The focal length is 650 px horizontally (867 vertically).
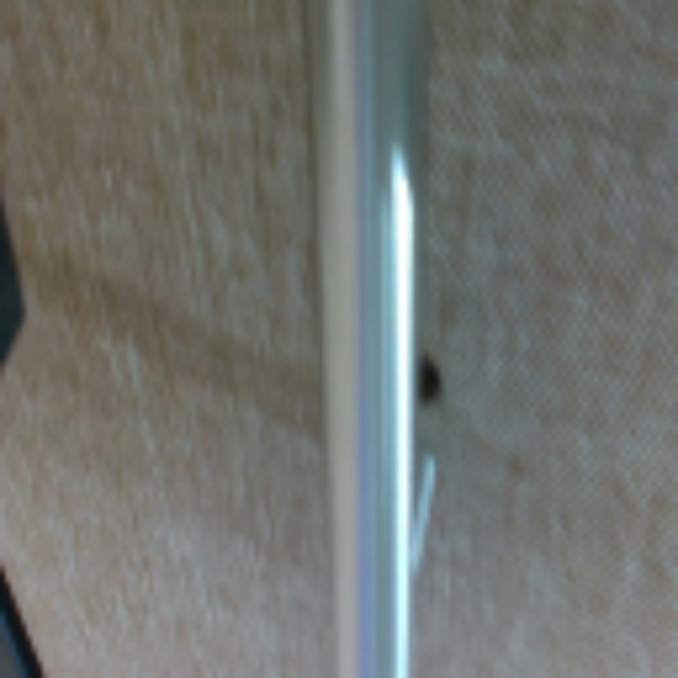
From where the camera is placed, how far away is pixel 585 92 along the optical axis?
0.251ft

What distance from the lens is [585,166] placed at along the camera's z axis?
0.08 metres

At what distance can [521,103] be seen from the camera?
0.258 ft

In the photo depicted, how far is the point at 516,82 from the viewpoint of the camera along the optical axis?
0.255ft

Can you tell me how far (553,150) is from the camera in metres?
0.08

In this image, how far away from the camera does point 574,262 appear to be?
0.09 meters

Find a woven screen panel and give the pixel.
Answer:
(161,346)
